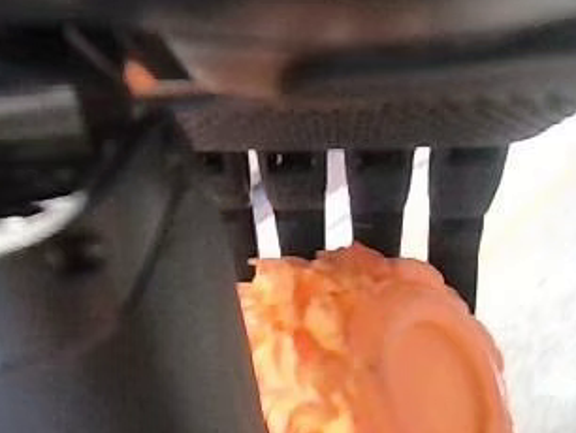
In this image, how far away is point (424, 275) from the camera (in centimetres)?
13.1

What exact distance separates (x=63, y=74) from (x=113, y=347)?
0.080ft

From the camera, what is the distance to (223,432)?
0.064 m

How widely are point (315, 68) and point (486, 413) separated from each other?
0.333 feet

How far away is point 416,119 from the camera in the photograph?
7.7 cm

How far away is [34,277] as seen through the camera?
1.85 inches

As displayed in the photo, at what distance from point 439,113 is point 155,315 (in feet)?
0.145

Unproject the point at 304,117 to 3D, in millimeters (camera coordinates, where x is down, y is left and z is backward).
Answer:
(-12, -2, -76)

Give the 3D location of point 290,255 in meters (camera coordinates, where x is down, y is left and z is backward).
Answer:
(0.009, -0.001, -0.136)

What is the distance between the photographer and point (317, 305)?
0.391 ft

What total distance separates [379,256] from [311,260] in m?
0.016

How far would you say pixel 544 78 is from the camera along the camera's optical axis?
61 mm

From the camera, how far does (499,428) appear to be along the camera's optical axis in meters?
0.126

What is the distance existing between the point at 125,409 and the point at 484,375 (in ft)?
0.334

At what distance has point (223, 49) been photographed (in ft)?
0.182

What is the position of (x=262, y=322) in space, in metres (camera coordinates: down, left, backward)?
(0.022, 0.005, -0.117)

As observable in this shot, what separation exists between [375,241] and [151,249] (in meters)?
0.090

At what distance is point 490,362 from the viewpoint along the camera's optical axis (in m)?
0.133
